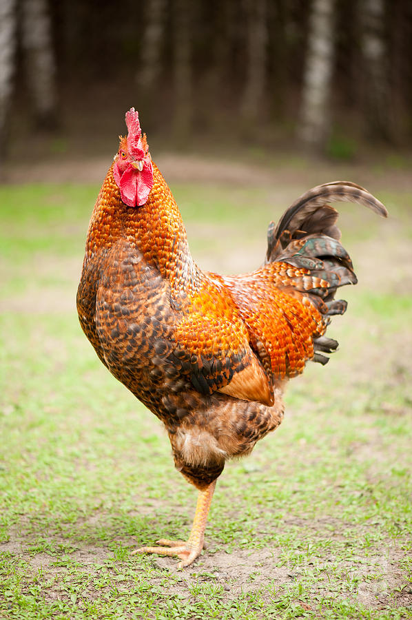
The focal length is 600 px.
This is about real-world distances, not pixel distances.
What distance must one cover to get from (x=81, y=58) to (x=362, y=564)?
23932 millimetres

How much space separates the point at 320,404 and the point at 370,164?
11150 mm

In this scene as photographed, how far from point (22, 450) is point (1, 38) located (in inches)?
417

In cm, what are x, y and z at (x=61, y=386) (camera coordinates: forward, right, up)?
(615, -149, -79)

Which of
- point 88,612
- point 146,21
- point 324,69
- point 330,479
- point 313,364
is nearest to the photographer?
point 88,612

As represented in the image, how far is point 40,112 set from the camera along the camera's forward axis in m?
17.4

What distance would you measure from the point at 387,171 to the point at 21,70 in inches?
597

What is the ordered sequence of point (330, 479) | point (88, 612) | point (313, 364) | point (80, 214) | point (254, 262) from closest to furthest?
point (88, 612), point (330, 479), point (313, 364), point (254, 262), point (80, 214)

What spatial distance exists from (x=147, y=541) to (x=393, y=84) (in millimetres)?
21691

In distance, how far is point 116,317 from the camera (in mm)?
3148

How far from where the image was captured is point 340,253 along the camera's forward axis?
13.8 ft

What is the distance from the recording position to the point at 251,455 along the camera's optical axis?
5078 millimetres

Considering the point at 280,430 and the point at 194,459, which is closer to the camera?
the point at 194,459

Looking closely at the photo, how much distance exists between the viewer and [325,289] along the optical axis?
4211 mm

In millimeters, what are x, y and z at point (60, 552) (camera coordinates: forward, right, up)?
(3656, -894, -1485)

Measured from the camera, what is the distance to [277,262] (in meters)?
4.32

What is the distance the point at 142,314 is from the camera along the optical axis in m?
3.14

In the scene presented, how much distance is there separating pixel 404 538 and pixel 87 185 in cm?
1129

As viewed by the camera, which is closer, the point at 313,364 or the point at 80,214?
the point at 313,364

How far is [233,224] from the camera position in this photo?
37.8 feet

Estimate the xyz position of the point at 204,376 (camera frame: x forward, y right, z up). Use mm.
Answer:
(3273, -9, -365)

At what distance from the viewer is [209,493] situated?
3.74 metres
